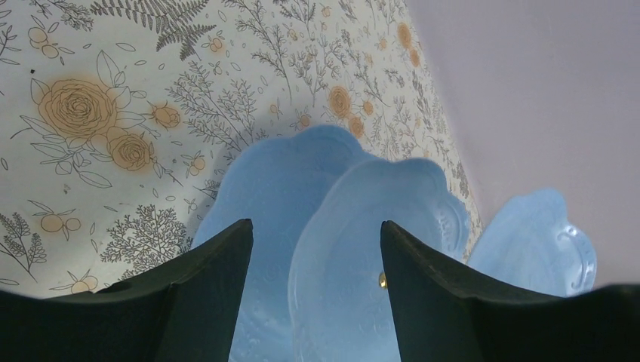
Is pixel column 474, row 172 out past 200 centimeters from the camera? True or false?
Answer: false
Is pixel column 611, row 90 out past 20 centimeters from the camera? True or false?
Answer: true
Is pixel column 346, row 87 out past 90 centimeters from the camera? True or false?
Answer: false
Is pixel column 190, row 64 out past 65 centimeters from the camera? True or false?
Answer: false
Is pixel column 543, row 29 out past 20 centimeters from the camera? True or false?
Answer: true
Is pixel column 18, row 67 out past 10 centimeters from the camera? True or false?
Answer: true
